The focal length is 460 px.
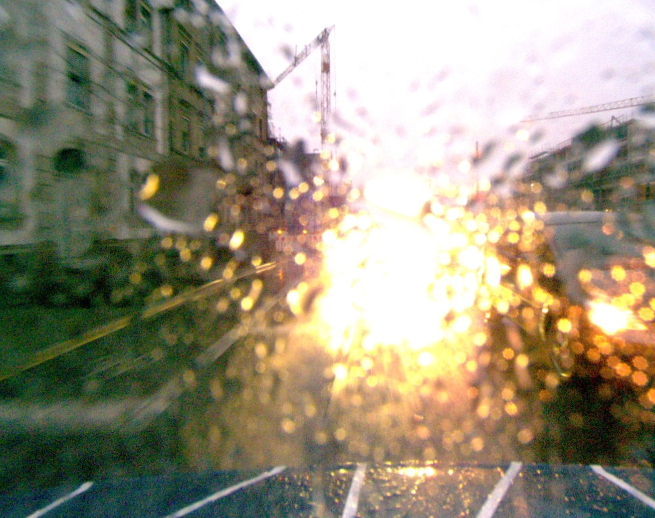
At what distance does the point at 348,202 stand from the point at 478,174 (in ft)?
55.1

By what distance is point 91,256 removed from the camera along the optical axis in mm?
17331

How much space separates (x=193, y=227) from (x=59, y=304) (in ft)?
52.6

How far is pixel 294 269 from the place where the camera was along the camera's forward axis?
29.5 m

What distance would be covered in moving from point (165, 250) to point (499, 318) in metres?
18.7

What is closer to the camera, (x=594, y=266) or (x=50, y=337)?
(x=594, y=266)

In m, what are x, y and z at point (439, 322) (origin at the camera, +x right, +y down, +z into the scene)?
(1.89, 1.02, 7.40)

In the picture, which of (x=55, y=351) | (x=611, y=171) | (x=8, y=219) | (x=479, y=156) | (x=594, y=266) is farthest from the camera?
(x=479, y=156)

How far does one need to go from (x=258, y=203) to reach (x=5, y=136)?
2585cm

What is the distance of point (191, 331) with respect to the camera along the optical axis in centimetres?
786

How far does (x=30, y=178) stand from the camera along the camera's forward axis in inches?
540

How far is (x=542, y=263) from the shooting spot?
6.19 m

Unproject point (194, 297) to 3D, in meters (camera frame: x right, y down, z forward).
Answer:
(-3.13, 0.89, 11.39)

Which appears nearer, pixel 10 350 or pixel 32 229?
pixel 10 350

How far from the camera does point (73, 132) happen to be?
50.7ft

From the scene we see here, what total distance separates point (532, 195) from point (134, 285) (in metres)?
26.5

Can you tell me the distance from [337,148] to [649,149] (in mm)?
54798

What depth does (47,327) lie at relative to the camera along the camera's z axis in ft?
25.9

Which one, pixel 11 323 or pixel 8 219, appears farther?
pixel 8 219

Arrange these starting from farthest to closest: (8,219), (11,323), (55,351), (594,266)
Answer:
(8,219) > (11,323) > (55,351) > (594,266)

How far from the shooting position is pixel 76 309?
953 cm

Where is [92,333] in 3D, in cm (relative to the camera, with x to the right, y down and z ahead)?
(-358, 112, 748)

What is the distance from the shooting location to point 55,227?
1535 cm
